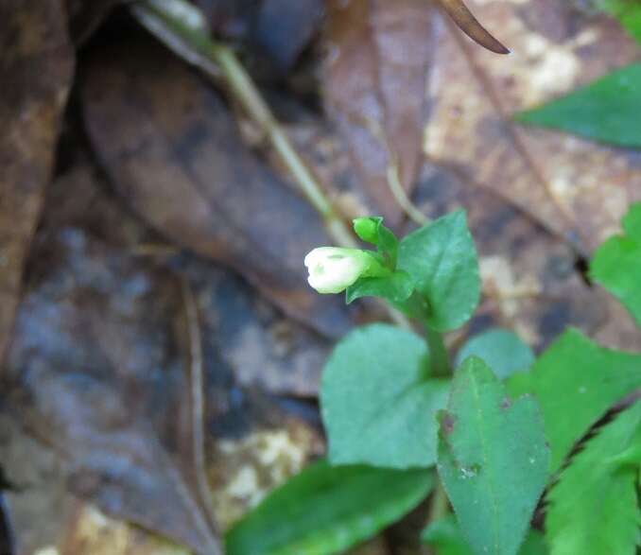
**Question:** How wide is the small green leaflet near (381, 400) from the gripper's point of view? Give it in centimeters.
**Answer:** 1.6 cm

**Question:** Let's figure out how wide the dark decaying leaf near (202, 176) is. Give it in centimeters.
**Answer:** 1.8 cm

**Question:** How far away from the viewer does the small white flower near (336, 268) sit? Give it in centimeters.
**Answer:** 13.2 cm

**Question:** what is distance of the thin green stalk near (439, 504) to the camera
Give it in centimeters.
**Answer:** 17.3 cm

